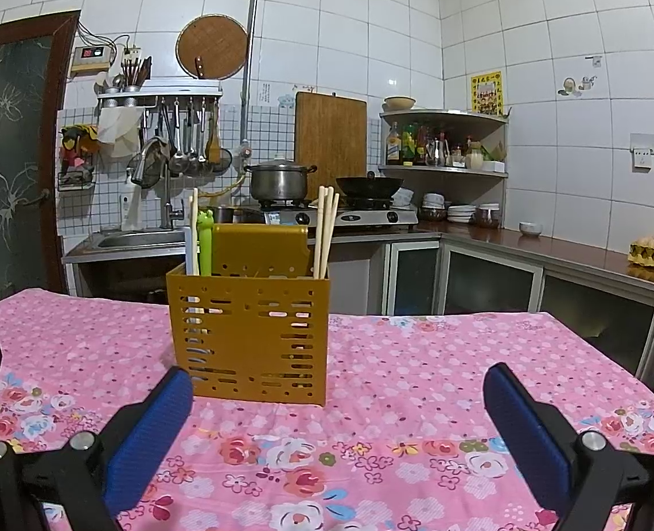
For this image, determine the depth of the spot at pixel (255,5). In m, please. 1.457 metres
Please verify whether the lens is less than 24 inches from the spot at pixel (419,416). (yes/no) yes
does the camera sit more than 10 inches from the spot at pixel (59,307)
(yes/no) yes
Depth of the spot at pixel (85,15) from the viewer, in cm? 109.1 centimetres
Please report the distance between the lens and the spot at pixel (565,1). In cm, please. 115.4 centimetres
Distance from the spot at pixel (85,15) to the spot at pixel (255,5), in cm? 89.9 centimetres
